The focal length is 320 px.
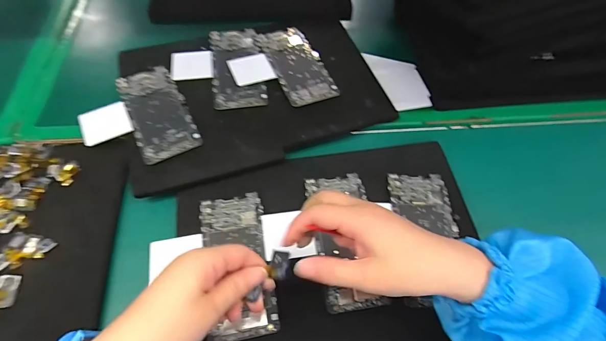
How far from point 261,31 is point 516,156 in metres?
0.593

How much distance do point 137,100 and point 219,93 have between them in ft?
0.358

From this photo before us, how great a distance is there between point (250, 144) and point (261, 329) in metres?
0.214

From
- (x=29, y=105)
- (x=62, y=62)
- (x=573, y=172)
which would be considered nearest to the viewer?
(x=29, y=105)

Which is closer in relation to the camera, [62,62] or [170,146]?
[170,146]

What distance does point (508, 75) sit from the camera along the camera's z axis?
1.397 ft

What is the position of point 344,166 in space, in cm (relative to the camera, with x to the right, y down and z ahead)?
(5.4, -0.5, 41.5)

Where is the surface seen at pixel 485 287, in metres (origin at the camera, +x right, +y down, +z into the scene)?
(0.127, 0.081, 0.224)

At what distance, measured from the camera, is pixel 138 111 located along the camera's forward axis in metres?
0.428

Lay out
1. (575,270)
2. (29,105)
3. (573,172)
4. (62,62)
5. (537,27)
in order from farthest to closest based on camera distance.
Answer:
(573,172) → (62,62) → (29,105) → (537,27) → (575,270)

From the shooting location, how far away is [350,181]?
40.6 cm

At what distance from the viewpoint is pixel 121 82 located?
0.448 metres

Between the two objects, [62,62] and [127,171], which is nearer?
[127,171]

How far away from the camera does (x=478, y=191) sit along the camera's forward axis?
82.7 cm

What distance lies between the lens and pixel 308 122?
1.409ft

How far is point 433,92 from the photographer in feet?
1.494

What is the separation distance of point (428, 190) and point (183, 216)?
0.986 feet

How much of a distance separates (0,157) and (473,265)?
0.545 m

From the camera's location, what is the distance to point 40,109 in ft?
1.441

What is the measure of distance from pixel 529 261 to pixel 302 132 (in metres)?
0.275

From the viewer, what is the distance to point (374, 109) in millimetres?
446

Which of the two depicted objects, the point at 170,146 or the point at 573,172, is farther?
the point at 573,172

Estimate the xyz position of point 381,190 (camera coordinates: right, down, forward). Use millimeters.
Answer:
(98, 25, 402)
